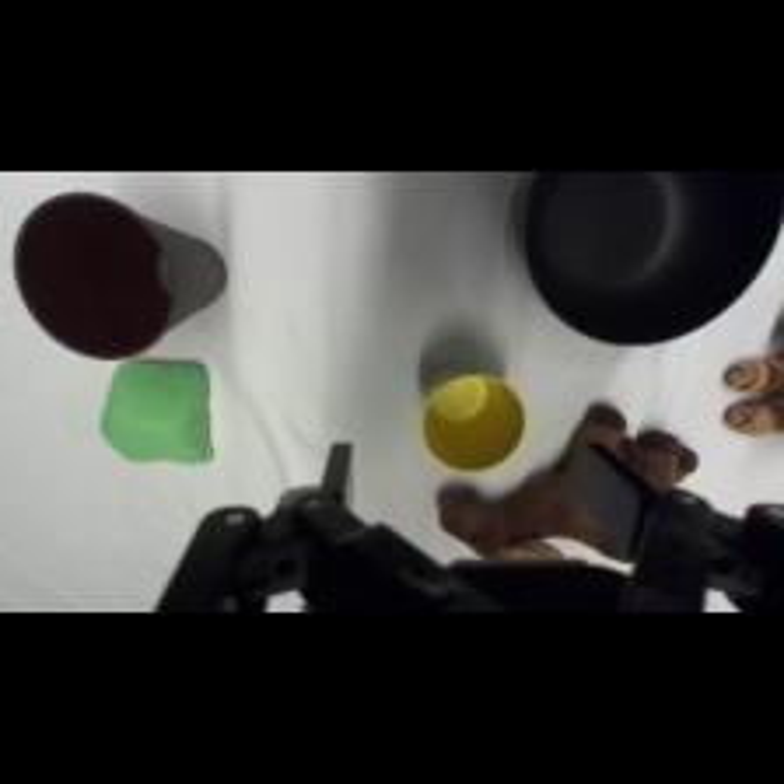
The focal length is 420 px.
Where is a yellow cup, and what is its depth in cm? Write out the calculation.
Position in the image: (474, 421)
Edges: (425, 423), (523, 423)
Apparent size = 523 - 425 = 98 px
Actual size ~ 8.3 cm
Depth = focal length * actual size / apparent size = 420 * 8.3 / 98 = 35.6 cm
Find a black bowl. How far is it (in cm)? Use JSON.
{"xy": [652, 250], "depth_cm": 35.1}
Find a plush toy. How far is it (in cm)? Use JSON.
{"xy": [554, 502], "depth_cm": 37.4}
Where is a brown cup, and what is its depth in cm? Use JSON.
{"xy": [110, 271], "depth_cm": 31.3}
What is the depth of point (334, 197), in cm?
34.7
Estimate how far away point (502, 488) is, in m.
0.421
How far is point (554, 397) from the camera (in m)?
0.393
